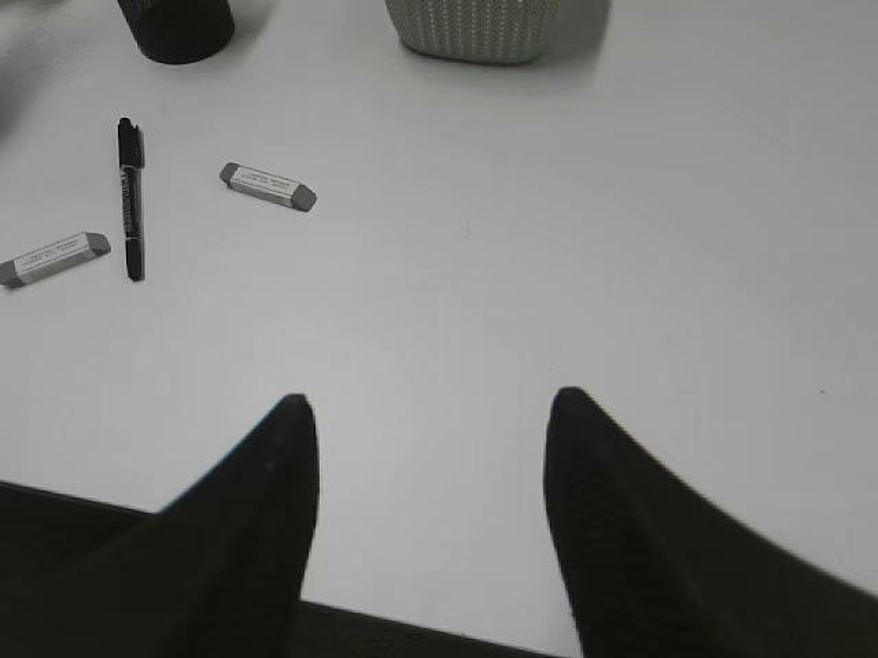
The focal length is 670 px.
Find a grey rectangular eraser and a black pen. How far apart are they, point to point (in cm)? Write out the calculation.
Grey rectangular eraser: at (272, 188), depth ≈ 44.8 cm
Black pen: at (129, 133), depth ≈ 47.4 cm
Gap in the image plane ≈ 11.4 cm
Depth gap = 47.4 − 44.8 = 2.6 cm
Straight-line distance = √(gap in the image plane² + depth gap²) = √(11.4² + 2.6²) = 11.7 cm
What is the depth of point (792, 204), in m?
0.446
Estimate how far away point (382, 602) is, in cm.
32.4
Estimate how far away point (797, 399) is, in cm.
37.5
